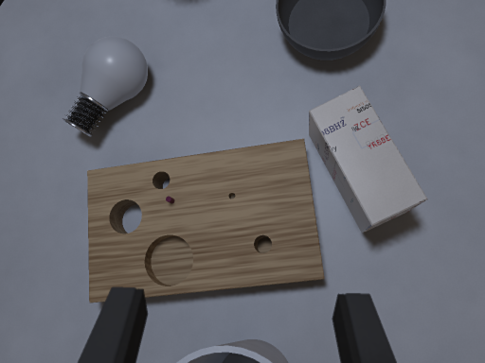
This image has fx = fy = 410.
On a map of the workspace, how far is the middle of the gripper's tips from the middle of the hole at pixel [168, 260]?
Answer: 8 cm
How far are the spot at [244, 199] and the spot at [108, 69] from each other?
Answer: 14 cm
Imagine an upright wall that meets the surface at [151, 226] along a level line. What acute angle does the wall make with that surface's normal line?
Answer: 0 degrees
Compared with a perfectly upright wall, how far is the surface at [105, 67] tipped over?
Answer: 64 degrees
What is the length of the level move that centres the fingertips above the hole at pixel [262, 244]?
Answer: 3 cm
